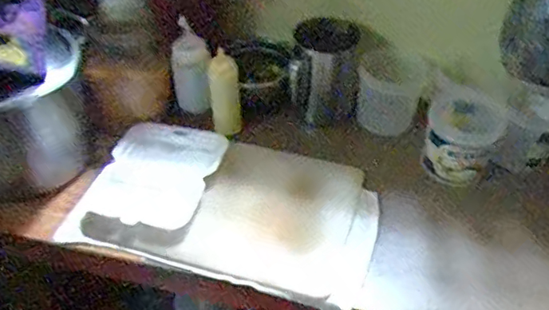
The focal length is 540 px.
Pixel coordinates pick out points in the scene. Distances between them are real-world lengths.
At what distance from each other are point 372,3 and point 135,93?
0.42 meters

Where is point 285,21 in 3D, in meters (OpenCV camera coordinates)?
(0.018, -0.227, 0.927)

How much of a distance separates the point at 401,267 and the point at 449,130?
227 millimetres

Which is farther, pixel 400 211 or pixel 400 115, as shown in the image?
pixel 400 115

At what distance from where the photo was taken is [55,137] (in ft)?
2.93

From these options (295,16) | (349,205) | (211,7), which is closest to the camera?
(211,7)

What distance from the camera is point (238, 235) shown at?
2.622 feet

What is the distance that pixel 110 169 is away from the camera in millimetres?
878

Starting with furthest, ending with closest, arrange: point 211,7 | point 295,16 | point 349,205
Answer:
point 295,16 > point 349,205 > point 211,7

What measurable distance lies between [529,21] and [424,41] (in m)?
0.23

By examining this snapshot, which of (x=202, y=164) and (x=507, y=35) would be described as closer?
(x=507, y=35)

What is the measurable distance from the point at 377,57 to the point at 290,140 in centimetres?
21.1

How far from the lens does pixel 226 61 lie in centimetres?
85.1

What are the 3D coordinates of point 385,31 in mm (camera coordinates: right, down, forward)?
(193, -215, 948)

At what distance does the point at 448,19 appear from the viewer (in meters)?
0.95

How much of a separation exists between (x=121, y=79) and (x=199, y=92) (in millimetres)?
146

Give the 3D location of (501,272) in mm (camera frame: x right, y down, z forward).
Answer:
(325, 168, 778)

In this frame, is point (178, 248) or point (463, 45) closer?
point (178, 248)

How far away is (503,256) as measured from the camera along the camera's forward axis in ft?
2.62

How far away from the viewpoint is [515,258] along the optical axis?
79.2 cm

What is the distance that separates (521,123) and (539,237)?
17.5 cm

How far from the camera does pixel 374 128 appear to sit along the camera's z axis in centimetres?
100.2

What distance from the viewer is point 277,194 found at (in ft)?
2.76
